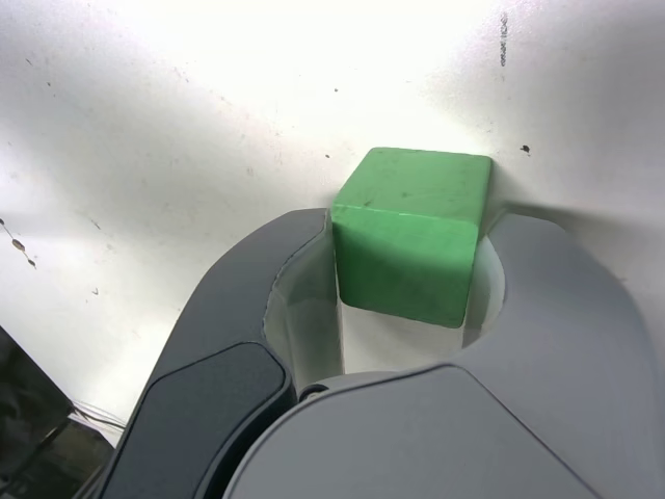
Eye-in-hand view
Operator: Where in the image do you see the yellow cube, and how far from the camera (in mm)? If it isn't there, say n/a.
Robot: n/a
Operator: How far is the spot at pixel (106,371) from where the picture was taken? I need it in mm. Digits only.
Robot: 384
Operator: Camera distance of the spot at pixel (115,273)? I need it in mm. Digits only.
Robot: 264
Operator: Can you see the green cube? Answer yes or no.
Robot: yes
